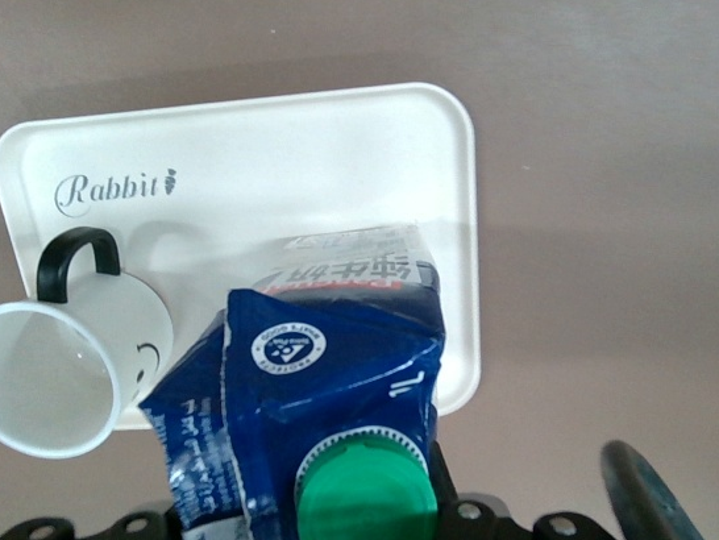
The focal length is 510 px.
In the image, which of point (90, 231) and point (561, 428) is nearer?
point (90, 231)

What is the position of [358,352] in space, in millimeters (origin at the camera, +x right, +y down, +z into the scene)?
(0, 18, 110)

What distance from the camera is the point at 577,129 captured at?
1.015 ft

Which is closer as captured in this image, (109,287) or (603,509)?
(109,287)

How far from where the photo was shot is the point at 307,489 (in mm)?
96

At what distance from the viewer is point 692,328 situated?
0.338 meters

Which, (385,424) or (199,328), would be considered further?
(199,328)

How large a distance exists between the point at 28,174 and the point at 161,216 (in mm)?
92

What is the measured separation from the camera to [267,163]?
0.323 m

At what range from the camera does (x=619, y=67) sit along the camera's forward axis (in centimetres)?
29.8

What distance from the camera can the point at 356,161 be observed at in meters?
0.318

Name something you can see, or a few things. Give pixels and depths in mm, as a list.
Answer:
- blue milk (324, 356): 110 mm
- cup (55, 370): 336 mm
- tray (273, 158): 322 mm

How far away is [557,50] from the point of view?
0.298 m

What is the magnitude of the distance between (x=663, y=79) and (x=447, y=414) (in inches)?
10.03

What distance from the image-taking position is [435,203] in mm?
321

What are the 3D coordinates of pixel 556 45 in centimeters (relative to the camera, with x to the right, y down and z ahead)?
(11.5, -13.2, 29.7)

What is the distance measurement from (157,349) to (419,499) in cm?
27.8

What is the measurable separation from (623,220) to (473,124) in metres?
0.115
